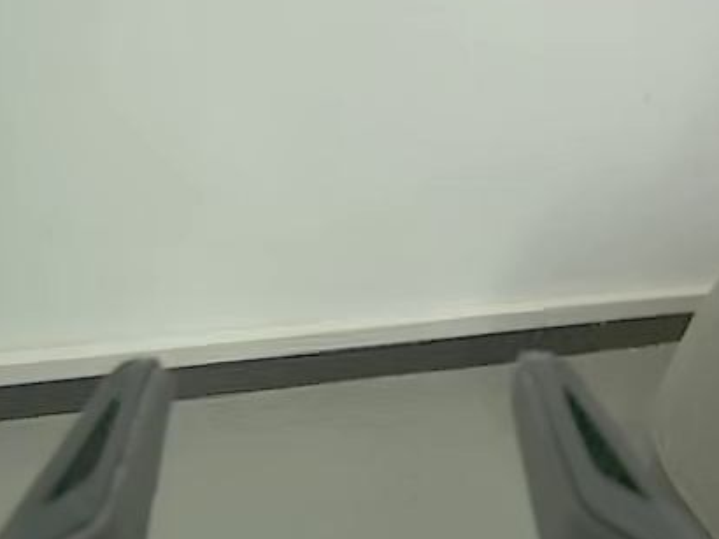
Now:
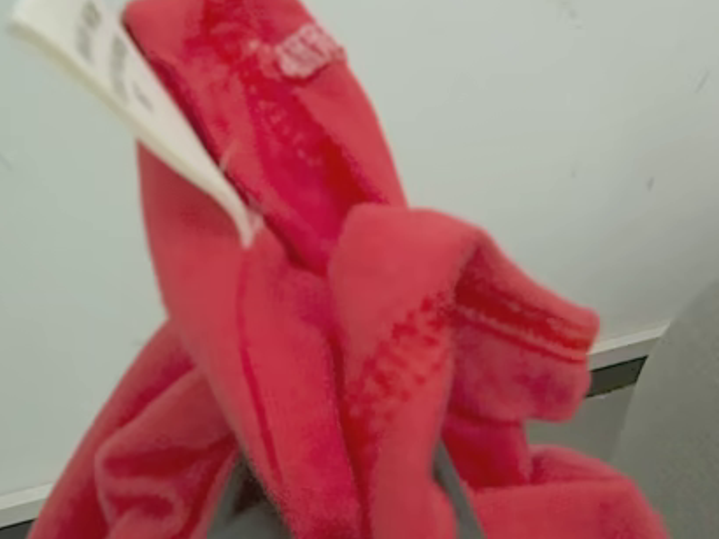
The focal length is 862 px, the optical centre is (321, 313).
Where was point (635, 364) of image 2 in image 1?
[680, 319]
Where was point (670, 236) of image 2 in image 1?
out of view
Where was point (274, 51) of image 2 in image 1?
out of view
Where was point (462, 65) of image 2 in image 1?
out of view
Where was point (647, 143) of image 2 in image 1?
out of view
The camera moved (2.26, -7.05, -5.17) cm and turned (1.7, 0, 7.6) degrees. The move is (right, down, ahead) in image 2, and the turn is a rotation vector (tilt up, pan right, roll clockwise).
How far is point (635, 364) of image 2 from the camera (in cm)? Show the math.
In image 1: (680, 319)
Lens distortion: small
Corrected for the turn = (680, 319) rotated by (-1.7, 0, -7.6) degrees = (679, 297)
Disparity in y = 297 − 364 = -67 px
Pixels from centre = 297 − 313 = -16 px
Depth = (focal length × move down − pixels from centre × move ahead) ÷ disparity = (862 × (-7.05) − (-16) × (-5.17)) ÷ (-67) = (-6077.1 − 82.72) ÷ (-67) = -6159.82 ÷ (-67) = 91.9 cm
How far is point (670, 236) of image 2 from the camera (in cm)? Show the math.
In image 1: out of view, so can't triangulate
Estimated depth ≈ 86.1 cm
